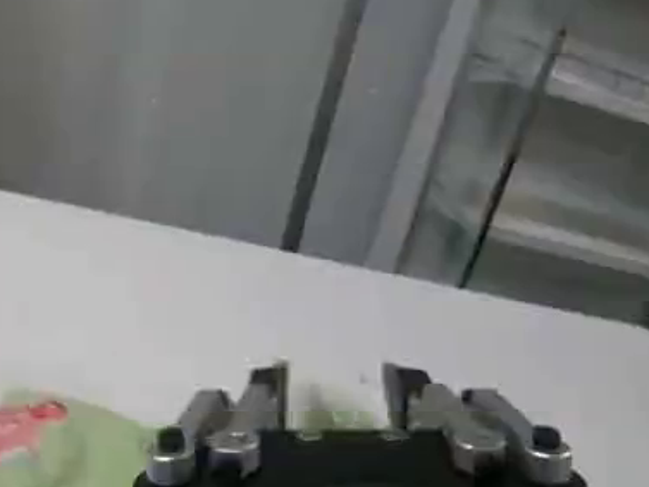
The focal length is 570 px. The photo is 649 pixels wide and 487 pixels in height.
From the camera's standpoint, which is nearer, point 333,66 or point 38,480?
point 38,480

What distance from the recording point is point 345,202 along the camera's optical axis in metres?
2.003

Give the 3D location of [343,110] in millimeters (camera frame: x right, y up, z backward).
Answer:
(62, 441, -1891)

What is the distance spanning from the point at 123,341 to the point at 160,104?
1504mm

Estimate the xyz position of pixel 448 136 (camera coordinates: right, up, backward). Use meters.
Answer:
(0.343, 0.297, -1.589)

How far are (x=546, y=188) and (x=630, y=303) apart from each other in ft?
1.716

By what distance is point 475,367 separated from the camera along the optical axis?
55.9 cm

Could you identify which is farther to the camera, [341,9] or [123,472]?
[341,9]

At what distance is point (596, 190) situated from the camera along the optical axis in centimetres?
184.7

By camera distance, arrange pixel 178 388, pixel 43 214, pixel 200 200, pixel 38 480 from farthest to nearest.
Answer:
pixel 200 200, pixel 43 214, pixel 178 388, pixel 38 480

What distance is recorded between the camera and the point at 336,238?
2.047 metres

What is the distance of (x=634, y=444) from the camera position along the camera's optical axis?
514 millimetres

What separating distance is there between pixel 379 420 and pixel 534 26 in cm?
111.6

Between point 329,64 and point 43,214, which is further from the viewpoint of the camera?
point 329,64

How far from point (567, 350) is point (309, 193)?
54.15 inches

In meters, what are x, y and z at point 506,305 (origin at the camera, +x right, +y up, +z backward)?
(0.234, -0.079, -0.738)

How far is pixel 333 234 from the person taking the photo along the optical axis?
2.039 m

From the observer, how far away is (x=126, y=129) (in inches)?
70.96

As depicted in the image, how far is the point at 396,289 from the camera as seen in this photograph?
0.679 meters

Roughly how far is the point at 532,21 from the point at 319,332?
1.056 m

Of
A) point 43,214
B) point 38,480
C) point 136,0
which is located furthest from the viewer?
point 136,0

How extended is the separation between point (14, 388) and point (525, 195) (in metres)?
1.706

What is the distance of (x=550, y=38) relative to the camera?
3.888ft
